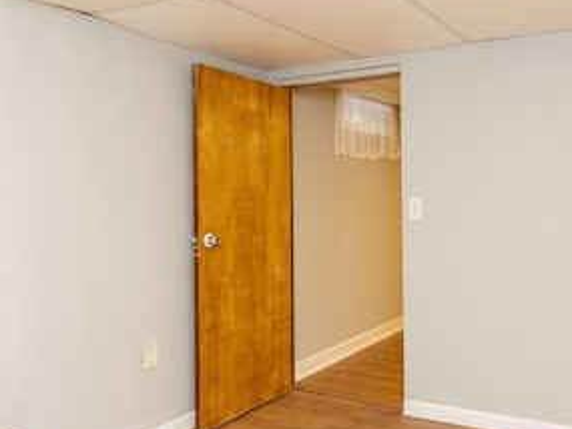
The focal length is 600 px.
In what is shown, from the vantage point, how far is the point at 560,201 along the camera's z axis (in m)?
2.83

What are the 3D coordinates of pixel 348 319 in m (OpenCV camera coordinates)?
(0.49, 0.81, 4.59)

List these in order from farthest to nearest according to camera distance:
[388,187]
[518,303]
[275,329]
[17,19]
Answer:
[388,187], [275,329], [518,303], [17,19]

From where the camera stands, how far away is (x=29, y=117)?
2.55 meters

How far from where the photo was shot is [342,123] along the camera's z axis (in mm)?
4410

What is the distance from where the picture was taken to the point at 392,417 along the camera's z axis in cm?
329

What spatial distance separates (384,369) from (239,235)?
1.56m

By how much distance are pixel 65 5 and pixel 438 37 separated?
1.69 meters

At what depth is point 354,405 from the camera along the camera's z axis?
352cm

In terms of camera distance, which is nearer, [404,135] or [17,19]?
[17,19]

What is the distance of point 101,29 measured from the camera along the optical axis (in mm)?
2822

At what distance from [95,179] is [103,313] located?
0.61 metres

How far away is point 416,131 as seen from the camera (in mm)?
3239

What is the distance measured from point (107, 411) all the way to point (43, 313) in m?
0.58

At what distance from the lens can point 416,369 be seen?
327 centimetres

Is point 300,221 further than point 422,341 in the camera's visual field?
Yes

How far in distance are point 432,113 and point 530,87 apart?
528 millimetres

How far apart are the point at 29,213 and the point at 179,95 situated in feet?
3.35

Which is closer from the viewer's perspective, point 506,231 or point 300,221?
point 506,231

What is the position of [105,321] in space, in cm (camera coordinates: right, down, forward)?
(-81, 49, 286)

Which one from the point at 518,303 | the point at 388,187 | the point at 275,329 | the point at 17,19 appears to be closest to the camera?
the point at 17,19

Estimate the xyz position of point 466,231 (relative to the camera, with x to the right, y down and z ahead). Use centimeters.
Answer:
(96, 9, 310)

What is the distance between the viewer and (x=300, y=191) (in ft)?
13.3
